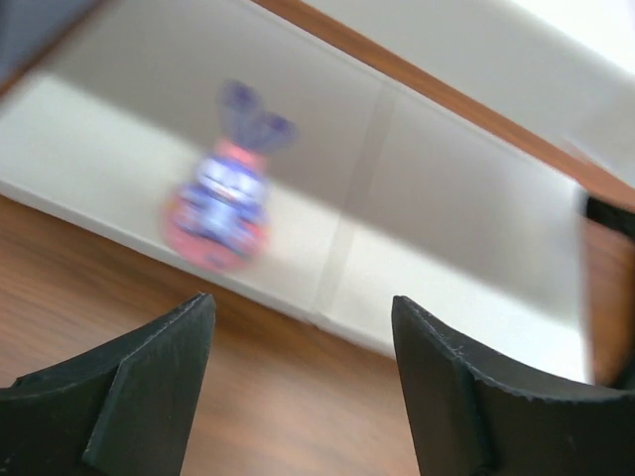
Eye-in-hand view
Prompt: How far away from the viewer does the surface at (283, 191) sit? Measure in centimetres.
Response: Approximately 28.0 cm.

Prompt: is the surface at (24, 345) further away than 10 cm from cam
Write 1 for yes and 0 for no.
Response: 1

Prompt: Report the point-to-point distance between the surface at (24, 345) and the surface at (74, 149). Measure in centimetres.
Response: Approximately 11.9 cm.

Prompt: Compute the depth of the surface at (241, 19) in camera coordinates. Measure in centimetres.
Response: Approximately 33.1 cm.

Prompt: What's the distance to the surface at (428, 325) from the camera position? Measure in centimetres.
Response: Approximately 11.0 cm.

Prompt: Tell me the distance from the viewpoint to the surface at (610, 272). Measure in centimetres.
Response: Approximately 40.9 cm.

Prompt: Compute the depth of the surface at (252, 197) in camera coordinates. Measure in centimetres.
Response: Approximately 23.1 cm.

